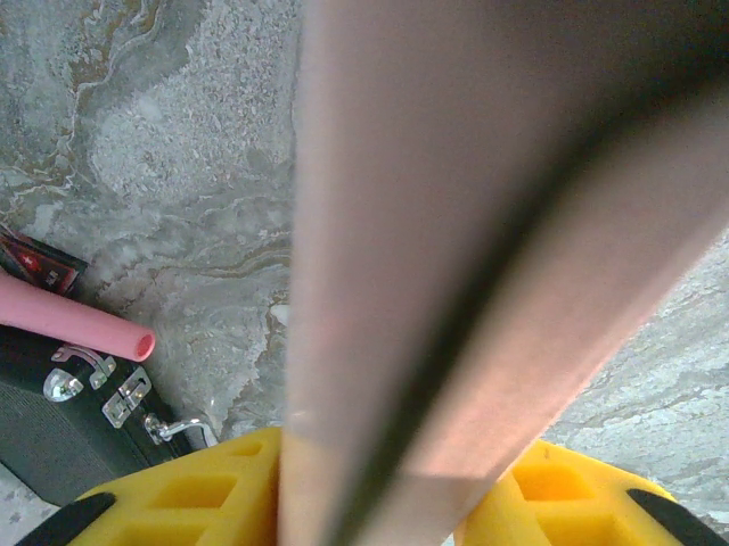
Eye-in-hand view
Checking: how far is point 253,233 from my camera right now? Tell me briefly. About 0.229 metres.
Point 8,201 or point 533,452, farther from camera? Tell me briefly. It would be point 8,201.
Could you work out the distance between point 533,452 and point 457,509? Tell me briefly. roughly 0.019 metres
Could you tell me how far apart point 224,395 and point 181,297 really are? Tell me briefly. Somewhere around 0.104 metres.
